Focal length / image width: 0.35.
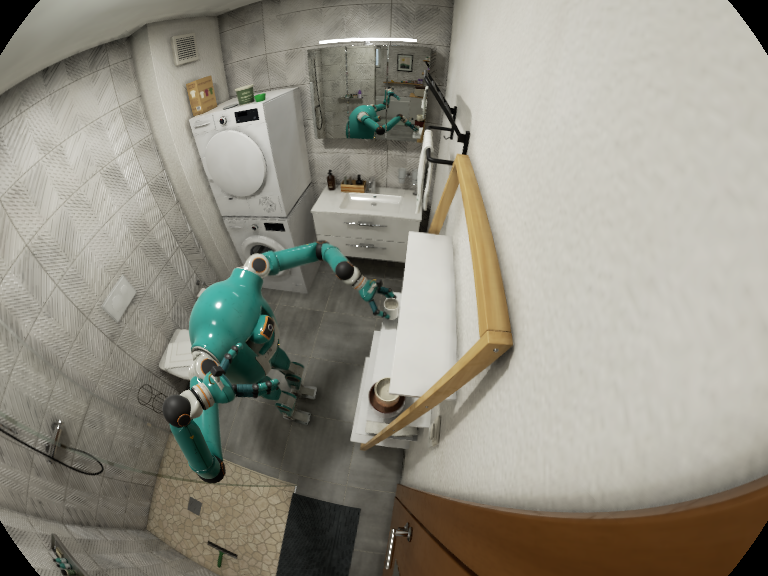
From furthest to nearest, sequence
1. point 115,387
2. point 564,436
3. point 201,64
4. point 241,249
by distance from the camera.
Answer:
point 241,249
point 201,64
point 115,387
point 564,436

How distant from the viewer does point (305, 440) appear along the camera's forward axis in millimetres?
1622

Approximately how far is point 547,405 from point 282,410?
1.570 meters

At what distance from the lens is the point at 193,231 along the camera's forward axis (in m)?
1.770

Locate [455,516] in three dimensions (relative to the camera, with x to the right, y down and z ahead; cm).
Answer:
(10.9, 34.7, 29.8)

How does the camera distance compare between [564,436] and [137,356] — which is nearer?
[564,436]

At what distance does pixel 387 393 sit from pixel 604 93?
2.719 feet

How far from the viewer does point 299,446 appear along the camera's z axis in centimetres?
159.0

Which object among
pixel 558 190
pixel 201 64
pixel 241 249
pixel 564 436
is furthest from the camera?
pixel 241 249

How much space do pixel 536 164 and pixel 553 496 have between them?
0.360 m

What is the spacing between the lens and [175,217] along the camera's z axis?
1.543 m

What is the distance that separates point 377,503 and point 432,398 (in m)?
1.456

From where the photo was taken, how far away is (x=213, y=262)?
2.036 metres

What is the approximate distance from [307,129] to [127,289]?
5.607 ft

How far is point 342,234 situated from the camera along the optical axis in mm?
2026

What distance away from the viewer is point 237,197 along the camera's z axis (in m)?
1.674

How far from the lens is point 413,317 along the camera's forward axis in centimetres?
69.9

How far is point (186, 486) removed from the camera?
1244mm

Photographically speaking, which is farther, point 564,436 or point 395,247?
point 395,247

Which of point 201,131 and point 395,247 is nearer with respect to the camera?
point 201,131

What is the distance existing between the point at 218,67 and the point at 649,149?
7.901 ft

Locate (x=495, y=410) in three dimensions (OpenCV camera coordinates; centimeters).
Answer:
(15.8, 17.3, 33.4)

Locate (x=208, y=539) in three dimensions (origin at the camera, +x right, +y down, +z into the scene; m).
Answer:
(-1.236, 1.771, 1.010)
